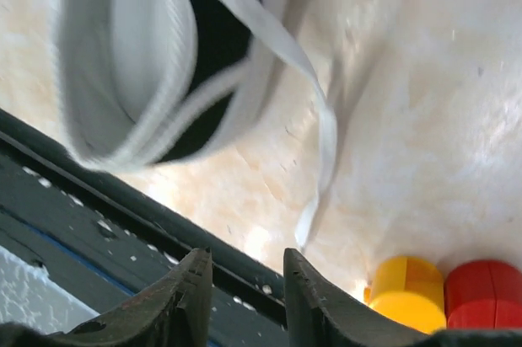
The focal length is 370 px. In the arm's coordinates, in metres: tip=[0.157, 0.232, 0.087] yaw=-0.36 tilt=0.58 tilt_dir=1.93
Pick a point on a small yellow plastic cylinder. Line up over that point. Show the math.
Small yellow plastic cylinder: pixel (405, 290)
Spot straight below the gripper: (297, 190)
Gap right in the picture ≈ 0.065 m
Gap up in the picture ≈ -0.032 m
Picture right, in the arm's axes = (cos(yaw), sin(yaw)) = (cos(-0.36), sin(-0.36)) = (0.936, -0.352)
Picture up, in the arm's axes = (-sin(yaw), cos(yaw)) = (0.352, 0.936)
Move = gap right × picture right + gap up × picture up = 0.065 × (0.936, -0.352) + (-0.032) × (0.352, 0.936) = (0.050, -0.053) m
Goal = tip + move = (0.157, 0.232) + (0.050, -0.053) = (0.207, 0.179) m
Length of the move = √(0.050² + (-0.053)²) = 0.073 m
Lined up already (within 0.02 m)? 0.073 ≥ 0.02, so no
